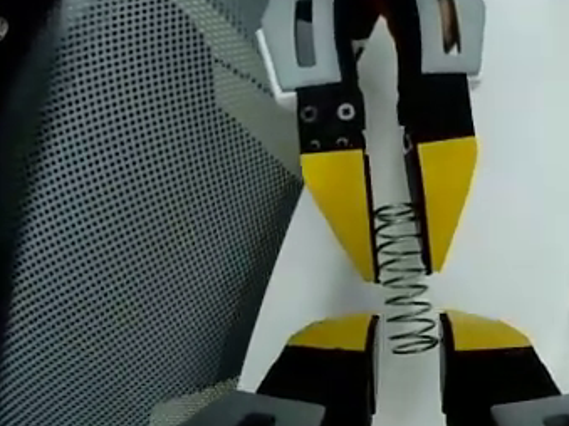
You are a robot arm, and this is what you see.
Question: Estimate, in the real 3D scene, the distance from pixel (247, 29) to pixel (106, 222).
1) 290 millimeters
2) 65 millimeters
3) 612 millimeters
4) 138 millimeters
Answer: 4

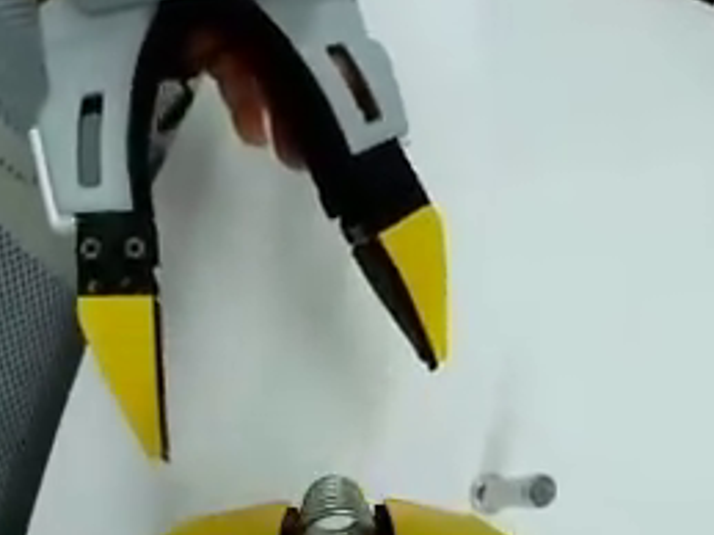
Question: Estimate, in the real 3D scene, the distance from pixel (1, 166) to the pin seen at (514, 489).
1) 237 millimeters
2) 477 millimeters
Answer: 1

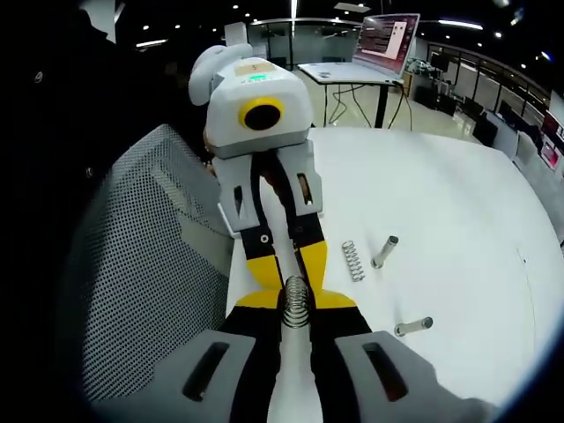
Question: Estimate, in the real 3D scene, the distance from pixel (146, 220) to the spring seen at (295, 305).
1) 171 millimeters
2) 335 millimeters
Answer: 1

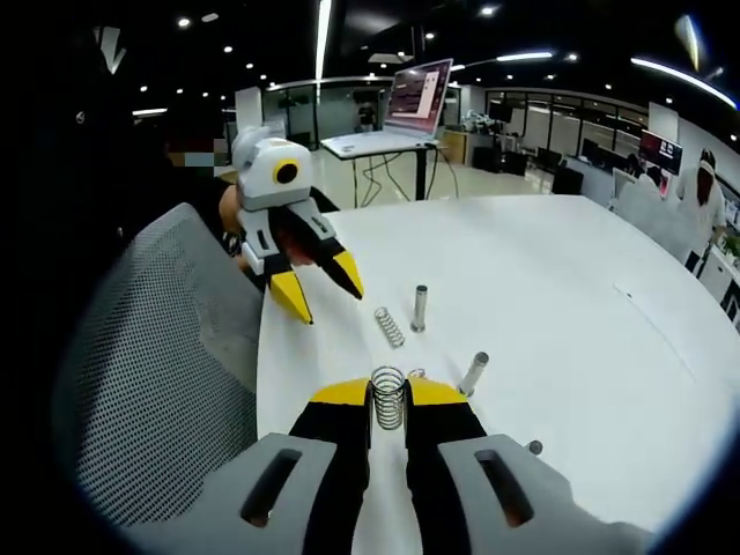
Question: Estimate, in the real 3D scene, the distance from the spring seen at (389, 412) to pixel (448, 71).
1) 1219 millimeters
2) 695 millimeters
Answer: 2

